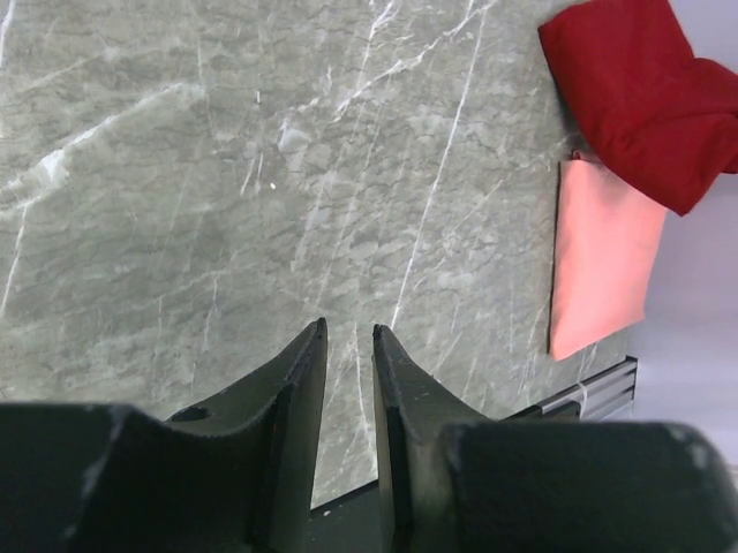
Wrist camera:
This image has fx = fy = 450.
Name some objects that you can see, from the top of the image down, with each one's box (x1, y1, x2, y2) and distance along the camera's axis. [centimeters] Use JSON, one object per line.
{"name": "dark red cloth", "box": [540, 0, 738, 215], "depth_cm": 45.4}
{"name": "pink cloth", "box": [550, 159, 667, 361], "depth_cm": 53.7}

